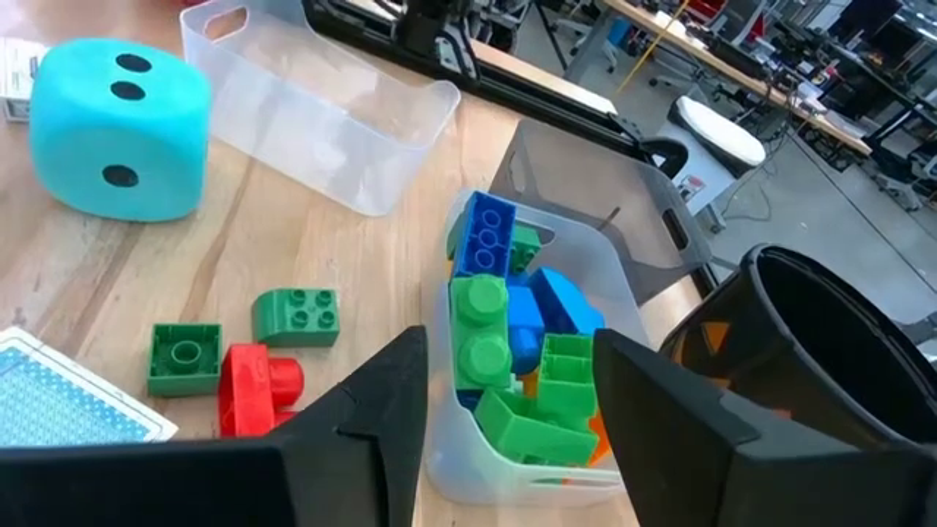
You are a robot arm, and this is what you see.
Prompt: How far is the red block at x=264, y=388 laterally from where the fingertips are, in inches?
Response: Should be 4.4 in left.

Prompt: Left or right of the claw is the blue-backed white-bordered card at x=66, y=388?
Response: Left for the blue-backed white-bordered card at x=66, y=388.

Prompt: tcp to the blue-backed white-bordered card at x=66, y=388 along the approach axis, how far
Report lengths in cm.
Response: The blue-backed white-bordered card at x=66, y=388 is 8.3 cm ahead.

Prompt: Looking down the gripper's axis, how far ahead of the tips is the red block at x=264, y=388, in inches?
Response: I'd say 4.0 in.

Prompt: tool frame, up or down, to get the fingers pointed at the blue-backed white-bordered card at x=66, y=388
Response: Go down.

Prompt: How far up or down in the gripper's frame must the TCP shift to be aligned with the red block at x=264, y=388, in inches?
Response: Go 3.2 in down.

